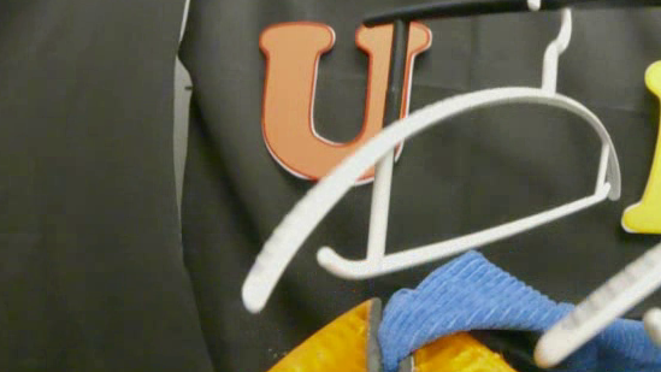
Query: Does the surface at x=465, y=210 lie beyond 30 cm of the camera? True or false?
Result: true
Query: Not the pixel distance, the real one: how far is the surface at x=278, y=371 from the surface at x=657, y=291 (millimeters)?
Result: 569 mm
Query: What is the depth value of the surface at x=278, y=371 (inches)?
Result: 3.8 in
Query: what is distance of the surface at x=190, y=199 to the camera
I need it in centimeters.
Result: 76.8 cm
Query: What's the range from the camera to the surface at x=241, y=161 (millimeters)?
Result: 691 mm
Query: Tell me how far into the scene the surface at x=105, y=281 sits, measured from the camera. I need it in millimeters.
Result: 621 mm
